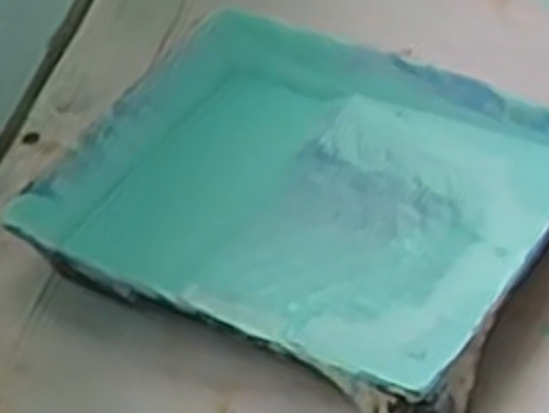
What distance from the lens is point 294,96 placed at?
100.5 cm

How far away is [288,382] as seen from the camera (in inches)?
32.97

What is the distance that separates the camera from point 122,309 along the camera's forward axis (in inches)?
35.47

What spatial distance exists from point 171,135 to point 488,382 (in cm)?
31.1

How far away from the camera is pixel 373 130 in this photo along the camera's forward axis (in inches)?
36.77

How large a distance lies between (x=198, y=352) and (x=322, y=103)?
0.761 ft

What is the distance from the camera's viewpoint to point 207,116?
0.984 metres

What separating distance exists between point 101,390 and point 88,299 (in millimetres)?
77

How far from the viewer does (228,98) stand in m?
0.995

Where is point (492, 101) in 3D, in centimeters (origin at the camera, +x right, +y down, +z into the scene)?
(15.2, -7.4, 89.6)

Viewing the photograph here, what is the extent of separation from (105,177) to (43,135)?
12.1 centimetres

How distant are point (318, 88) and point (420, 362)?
0.941 ft

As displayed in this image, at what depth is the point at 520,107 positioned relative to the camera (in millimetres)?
885

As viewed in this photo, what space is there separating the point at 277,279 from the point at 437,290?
0.105 meters

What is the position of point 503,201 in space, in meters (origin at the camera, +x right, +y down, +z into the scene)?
(0.155, -0.004, 0.868)

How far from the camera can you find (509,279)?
788 millimetres

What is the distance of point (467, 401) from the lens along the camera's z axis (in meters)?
0.775

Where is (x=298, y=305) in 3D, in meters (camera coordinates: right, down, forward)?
(0.016, 0.064, 0.838)
